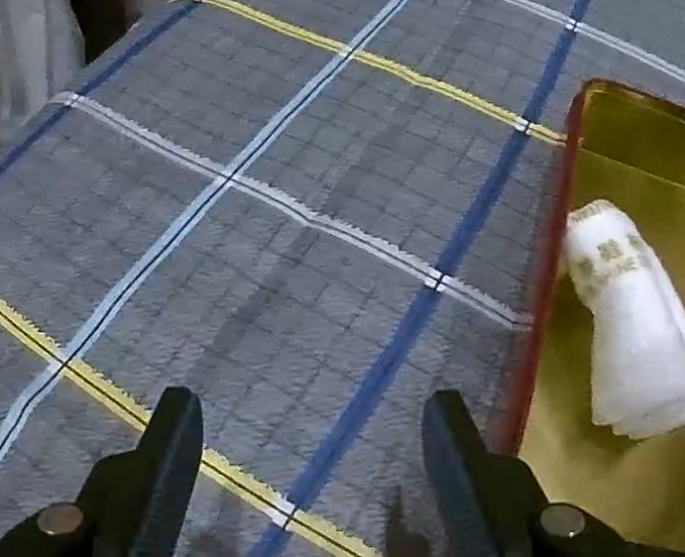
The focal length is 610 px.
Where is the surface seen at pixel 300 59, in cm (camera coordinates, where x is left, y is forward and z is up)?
(2.2, 31.2, 11.7)

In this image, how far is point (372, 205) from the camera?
0.863 feet

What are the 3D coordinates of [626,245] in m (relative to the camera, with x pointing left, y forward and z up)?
(-0.097, 0.191, 0.010)

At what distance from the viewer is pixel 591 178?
0.894 feet

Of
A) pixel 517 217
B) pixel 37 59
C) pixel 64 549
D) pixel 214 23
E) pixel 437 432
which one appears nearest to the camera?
pixel 64 549

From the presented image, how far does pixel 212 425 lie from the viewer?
8.18 inches

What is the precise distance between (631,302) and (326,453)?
11.5cm

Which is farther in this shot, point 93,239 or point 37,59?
point 37,59

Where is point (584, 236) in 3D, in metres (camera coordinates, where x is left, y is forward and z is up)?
(-0.082, 0.195, 0.013)

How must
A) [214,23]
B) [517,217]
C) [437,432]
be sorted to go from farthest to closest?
[214,23]
[517,217]
[437,432]

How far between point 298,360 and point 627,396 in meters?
0.12

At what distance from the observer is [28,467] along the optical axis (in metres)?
0.19

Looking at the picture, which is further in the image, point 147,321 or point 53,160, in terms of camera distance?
point 53,160

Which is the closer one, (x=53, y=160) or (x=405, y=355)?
(x=405, y=355)

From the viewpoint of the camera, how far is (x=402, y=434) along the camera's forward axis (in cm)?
21.0

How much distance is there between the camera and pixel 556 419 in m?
0.21

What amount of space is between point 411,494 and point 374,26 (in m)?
0.26

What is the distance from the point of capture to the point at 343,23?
13.06 inches

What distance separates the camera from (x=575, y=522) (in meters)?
0.08

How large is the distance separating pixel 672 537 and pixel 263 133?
251mm

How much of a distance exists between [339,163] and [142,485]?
0.21 m

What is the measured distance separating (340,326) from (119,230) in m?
0.10

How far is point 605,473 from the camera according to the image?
203mm
